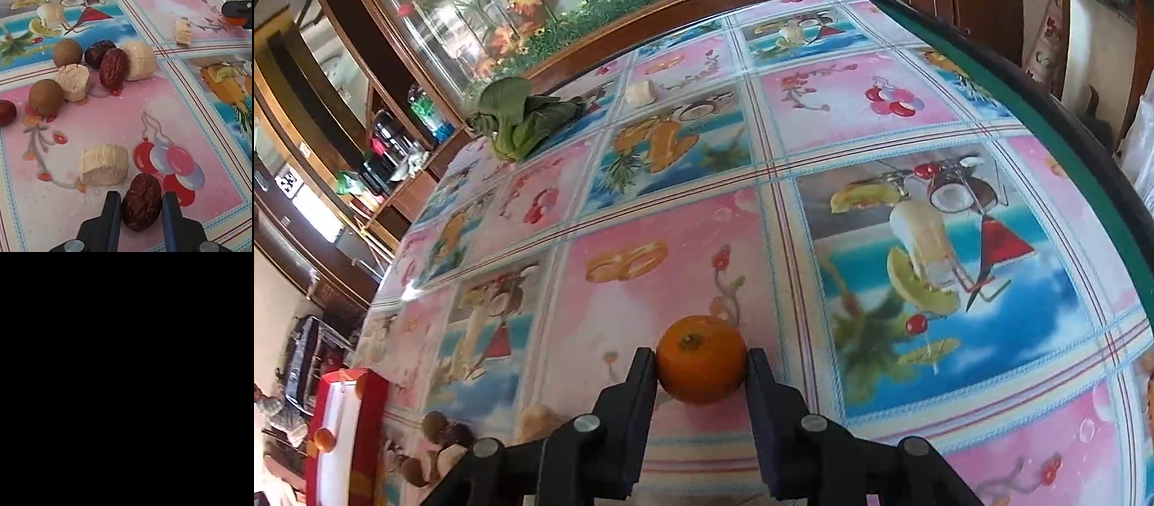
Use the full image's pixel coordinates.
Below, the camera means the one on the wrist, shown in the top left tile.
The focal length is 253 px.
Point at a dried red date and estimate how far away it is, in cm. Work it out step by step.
Pixel: (141, 201)
Endpoints: (130, 230), (155, 177)
Size in the image = √((155 - 130)² + (230 - 177)²) = 59 px
True size ≈ 2.8 cm
Distance from the camera = focal length × true size / size in the image = 253 × 2.8 / 59 = 12.0 cm
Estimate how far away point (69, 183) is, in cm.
13.0
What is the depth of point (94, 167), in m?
0.12
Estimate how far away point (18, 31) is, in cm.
19.3
